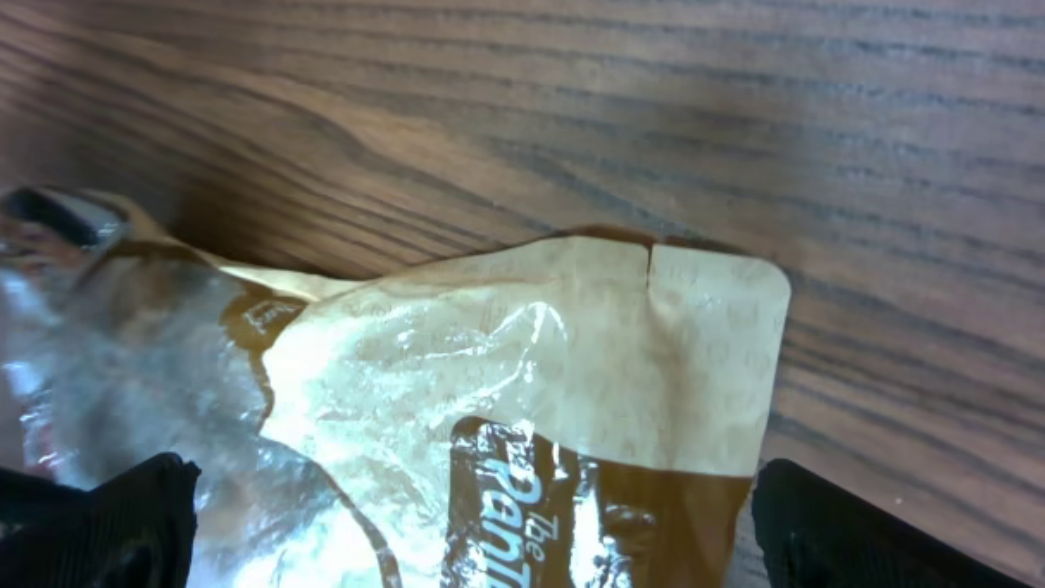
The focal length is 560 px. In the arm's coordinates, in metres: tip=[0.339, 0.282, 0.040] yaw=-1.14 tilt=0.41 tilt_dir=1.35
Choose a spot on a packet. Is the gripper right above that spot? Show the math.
Packet: at (468, 425)
Going straight down, the gripper lands at: (535, 414)
Error right in the picture ≈ -0.016 m
Error up in the picture ≈ -0.005 m
Picture right, in the arm's axes = (cos(yaw), sin(yaw)) = (cos(-1.14), sin(-1.14)) = (0.418, -0.909)
Picture up, in the arm's axes = (-sin(yaw), cos(yaw)) = (0.909, 0.418)
Move = error right * picture right + error up * picture up = -0.016 * (0.418, -0.909) + (-0.005) * (0.909, 0.418) = (-0.011, 0.012) m
Goal = tip + move = (0.339, 0.282) + (-0.011, 0.012) = (0.328, 0.294) m
Distance to move = sqrt((-0.011)^2 + 0.012^2) = 0.016 m
Lined up (within 0.02 m)? 0.016 < 0.02, so yes
